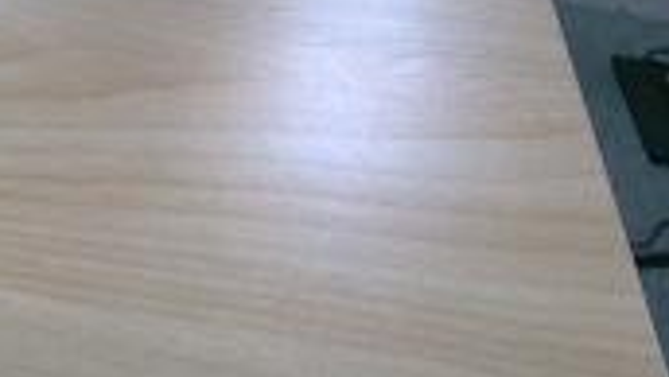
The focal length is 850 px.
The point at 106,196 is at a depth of 18.3 centimetres.
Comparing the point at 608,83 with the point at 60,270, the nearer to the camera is the point at 60,270.
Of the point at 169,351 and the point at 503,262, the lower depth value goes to the point at 169,351.
